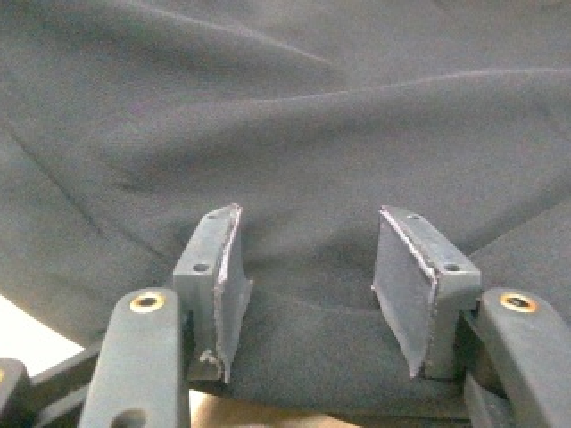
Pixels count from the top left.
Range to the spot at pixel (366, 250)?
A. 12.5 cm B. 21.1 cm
A
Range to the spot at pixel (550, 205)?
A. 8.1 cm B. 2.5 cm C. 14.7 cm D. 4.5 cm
C
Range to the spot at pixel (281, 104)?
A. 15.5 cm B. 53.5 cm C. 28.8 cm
A
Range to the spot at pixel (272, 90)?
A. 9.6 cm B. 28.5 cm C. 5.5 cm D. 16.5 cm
D
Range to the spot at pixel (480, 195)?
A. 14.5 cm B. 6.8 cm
A
